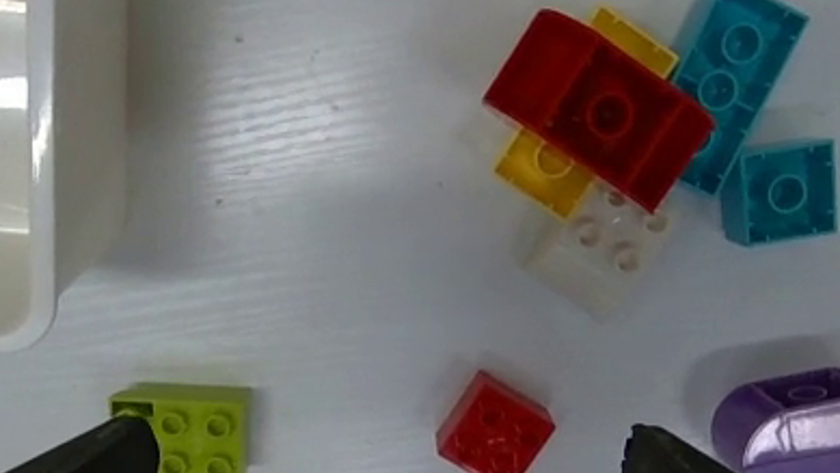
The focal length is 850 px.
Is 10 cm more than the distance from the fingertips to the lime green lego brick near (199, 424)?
No
